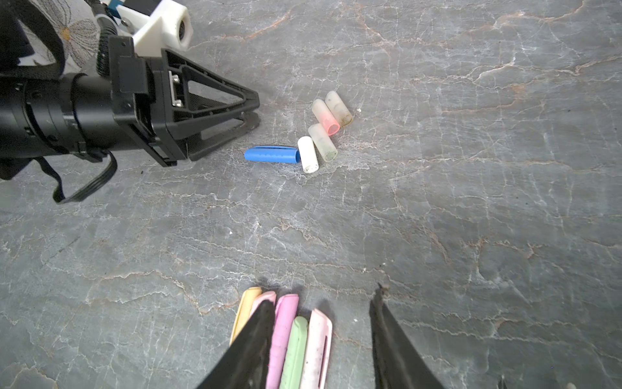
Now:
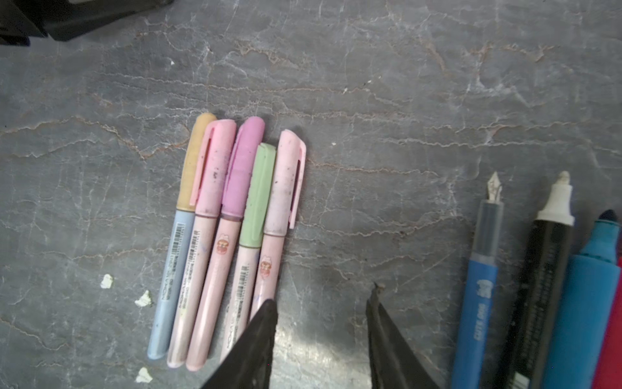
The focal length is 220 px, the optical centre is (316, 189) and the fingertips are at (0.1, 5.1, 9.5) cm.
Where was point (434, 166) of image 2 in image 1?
[446, 354]
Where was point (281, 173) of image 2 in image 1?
[311, 354]
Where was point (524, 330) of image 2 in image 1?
out of view
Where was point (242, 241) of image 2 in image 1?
out of view
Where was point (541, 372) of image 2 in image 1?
out of view
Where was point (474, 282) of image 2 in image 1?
out of view
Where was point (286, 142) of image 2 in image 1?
[316, 324]
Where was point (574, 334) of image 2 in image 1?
out of view
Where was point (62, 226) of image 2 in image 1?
[131, 372]
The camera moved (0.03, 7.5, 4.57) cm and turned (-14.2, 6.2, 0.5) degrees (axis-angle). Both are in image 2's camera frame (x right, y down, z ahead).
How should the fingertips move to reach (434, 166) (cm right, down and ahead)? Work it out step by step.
Same point in image 1: (446, 354)
Lens distortion: small, but non-square pixels can throw off triangulation
Estimated depth ≈ 13.0 cm
Right of the camera ≈ 7.0 cm
Down from the camera ≈ -1.2 cm
From the fingertips = (right, down, depth) - fingertips = (7.0, -1.2, 13.0) - (0.1, 5.1, 9.5) = (6.9, -6.3, 3.5) cm
Between the fingers? no
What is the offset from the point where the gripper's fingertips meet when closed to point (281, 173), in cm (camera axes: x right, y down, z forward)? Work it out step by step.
Same point in image 1: (311, 354)
Lens distortion: small, but non-square pixels can throw off triangulation
Estimated depth ≈ 12.8 cm
Right of the camera = (x - centre x) × depth / focal length = (281 - 316) × 12.8 / 220 = -2.0 cm
Down from the camera = (y - centre y) × depth / focal length = (173 - 189) × 12.8 / 220 = -0.9 cm
From the fingertips = (right, down, depth) - fingertips = (-2.0, -0.9, 12.8) - (0.1, 5.1, 9.5) = (-2.1, -6.0, 3.3) cm
Between the fingers? no
